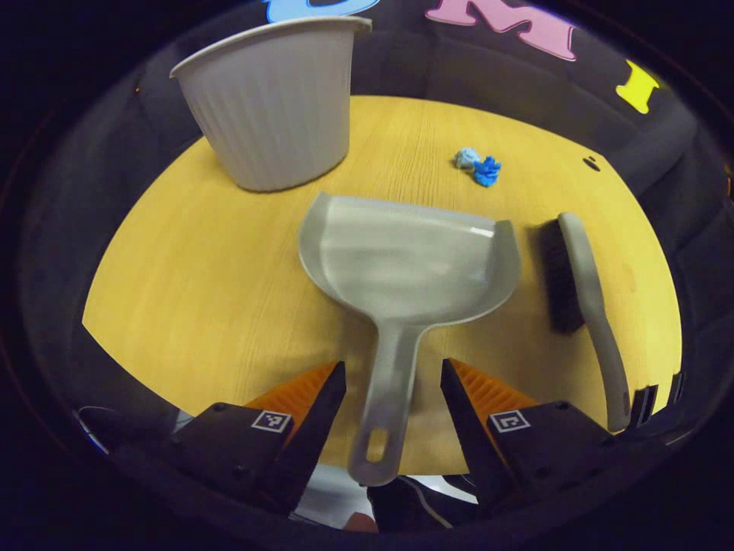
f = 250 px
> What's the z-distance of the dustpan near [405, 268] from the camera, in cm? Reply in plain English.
The dustpan near [405, 268] has a depth from the camera of 22.8cm.
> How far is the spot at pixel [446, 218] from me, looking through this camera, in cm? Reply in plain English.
The depth of the spot at pixel [446, 218] is 24.2cm.
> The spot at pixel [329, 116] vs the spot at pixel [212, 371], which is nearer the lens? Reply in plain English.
Looking at the spot at pixel [329, 116] and the spot at pixel [212, 371], what sits nearer the lens is the spot at pixel [212, 371].
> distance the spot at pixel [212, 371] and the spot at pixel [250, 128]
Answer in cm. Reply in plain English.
The straight-line distance between the spot at pixel [212, 371] and the spot at pixel [250, 128] is 27.4cm.
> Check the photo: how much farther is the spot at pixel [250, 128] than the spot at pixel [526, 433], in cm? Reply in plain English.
Measured from the camera, the spot at pixel [250, 128] sits behind the spot at pixel [526, 433] by 12.8cm.
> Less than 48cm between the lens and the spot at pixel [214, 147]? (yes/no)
Yes
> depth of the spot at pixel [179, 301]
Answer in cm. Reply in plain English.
The picture puts the spot at pixel [179, 301] at a depth of 22.6cm.
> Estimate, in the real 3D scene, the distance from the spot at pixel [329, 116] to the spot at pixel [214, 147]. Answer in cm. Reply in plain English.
The spot at pixel [329, 116] and the spot at pixel [214, 147] sit about 14.2cm from each other.
